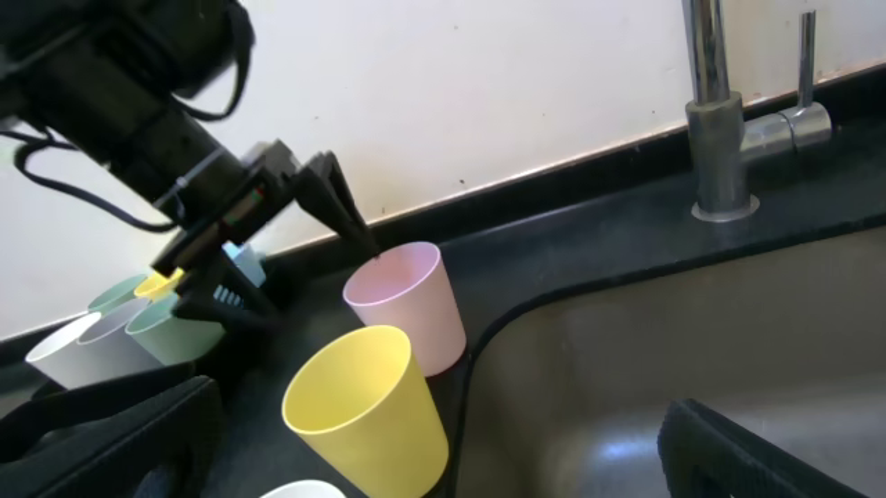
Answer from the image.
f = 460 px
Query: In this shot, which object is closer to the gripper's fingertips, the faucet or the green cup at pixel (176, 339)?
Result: faucet
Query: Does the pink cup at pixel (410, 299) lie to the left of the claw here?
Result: Yep.
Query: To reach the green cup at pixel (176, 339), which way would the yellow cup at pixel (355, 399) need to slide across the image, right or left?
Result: left
